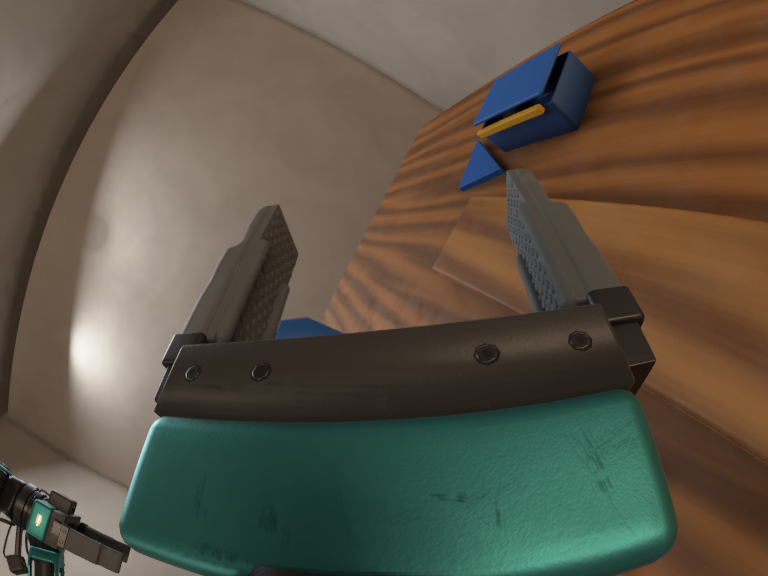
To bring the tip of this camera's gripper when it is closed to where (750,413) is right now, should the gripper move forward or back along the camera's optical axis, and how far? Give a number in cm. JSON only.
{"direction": "back", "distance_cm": 6.6}

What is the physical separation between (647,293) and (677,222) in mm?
45

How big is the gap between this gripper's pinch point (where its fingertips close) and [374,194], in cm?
209.4

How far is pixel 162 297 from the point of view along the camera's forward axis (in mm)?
1869

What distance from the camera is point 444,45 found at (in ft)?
5.129

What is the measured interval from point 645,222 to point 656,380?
9.6cm

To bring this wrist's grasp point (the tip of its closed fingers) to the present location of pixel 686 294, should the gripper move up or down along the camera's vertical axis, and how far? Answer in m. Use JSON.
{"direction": "down", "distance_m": 0.035}

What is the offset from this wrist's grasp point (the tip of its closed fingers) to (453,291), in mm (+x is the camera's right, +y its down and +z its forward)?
(75, 36, 260)

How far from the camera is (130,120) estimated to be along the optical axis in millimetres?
1654

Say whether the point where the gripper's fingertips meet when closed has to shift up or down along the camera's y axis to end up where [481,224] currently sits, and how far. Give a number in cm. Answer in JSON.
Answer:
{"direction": "up", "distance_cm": 3.3}

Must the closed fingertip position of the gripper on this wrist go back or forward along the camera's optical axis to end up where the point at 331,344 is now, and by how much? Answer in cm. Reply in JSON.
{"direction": "back", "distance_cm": 8.0}

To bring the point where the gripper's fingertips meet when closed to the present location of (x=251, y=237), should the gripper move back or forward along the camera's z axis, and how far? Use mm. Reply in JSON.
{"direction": "back", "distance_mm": 20}

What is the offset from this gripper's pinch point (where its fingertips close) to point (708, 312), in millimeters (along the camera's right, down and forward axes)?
(146, 43, -30)

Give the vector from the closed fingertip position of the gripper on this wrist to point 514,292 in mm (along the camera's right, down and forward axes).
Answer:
(95, 35, 115)

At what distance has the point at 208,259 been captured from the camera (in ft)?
6.330

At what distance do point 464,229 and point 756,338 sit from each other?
314mm

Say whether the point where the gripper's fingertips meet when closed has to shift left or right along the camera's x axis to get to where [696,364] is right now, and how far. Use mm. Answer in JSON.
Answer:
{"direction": "right", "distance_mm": 136}

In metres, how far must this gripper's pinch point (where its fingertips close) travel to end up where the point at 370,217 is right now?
2.074

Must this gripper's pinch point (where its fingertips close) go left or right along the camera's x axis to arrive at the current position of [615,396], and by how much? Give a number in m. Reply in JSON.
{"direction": "right", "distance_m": 0.033}

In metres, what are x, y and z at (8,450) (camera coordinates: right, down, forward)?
(-2.551, 1.104, 1.313)
